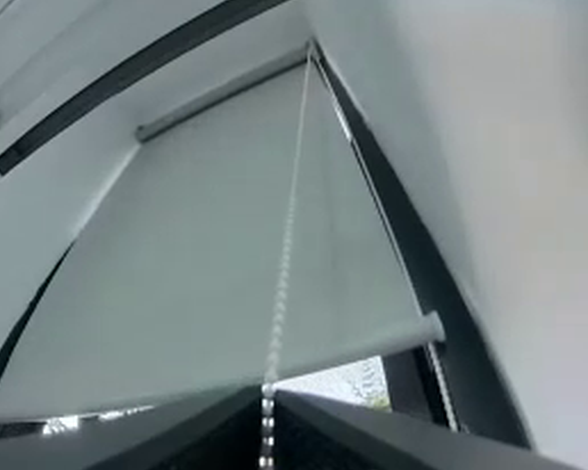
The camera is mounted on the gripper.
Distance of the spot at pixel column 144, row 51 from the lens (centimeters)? About 121.2 centimeters.
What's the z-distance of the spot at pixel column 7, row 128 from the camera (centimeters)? About 129.9 centimeters.
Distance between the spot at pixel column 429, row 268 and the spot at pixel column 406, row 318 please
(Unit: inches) About 2.3 inches.
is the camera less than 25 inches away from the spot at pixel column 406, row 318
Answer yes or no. Yes.
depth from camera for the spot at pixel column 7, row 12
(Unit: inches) About 44.6 inches.
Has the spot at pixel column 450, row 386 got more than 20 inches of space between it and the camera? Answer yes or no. No.
